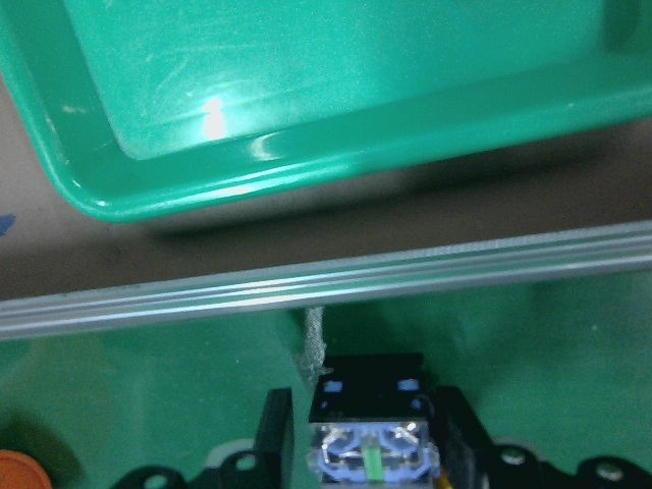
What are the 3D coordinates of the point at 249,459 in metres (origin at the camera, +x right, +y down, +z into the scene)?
(-0.019, 0.051, 0.112)

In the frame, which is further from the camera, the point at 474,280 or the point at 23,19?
the point at 23,19

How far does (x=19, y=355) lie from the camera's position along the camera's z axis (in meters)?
0.176

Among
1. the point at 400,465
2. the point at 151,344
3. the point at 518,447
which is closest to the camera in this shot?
the point at 518,447

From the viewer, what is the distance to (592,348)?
14.0 centimetres

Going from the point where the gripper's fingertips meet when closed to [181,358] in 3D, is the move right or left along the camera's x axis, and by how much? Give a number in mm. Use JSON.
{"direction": "left", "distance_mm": 63}

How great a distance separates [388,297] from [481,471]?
0.174ft

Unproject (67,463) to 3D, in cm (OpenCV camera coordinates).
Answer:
(-10.9, 9.1, 19.6)

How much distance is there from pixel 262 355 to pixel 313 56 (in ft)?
0.372

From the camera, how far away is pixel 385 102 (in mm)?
185

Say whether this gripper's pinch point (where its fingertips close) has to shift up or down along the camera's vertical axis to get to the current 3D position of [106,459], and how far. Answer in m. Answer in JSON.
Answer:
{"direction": "down", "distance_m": 0.030}

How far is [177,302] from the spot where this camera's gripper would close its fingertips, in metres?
0.074

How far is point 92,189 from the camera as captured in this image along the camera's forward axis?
196 millimetres

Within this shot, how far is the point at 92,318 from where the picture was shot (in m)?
0.166

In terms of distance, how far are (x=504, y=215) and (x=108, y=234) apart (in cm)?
18.3

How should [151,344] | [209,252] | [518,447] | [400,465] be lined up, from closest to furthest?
[518,447] < [400,465] < [151,344] < [209,252]

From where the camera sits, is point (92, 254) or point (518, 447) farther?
point (92, 254)

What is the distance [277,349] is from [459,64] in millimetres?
123

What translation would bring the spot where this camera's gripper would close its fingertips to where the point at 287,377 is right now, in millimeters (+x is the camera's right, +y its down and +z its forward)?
(-26, -12, 3)

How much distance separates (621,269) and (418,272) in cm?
5.5

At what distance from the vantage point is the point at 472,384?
0.499ft

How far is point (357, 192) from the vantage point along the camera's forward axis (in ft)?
0.666

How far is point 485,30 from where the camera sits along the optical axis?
6.71 inches

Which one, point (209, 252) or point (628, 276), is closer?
point (628, 276)

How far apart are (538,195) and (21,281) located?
25.6 centimetres

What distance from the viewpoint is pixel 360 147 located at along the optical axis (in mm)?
172

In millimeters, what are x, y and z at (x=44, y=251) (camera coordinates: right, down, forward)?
(-143, 3, 239)
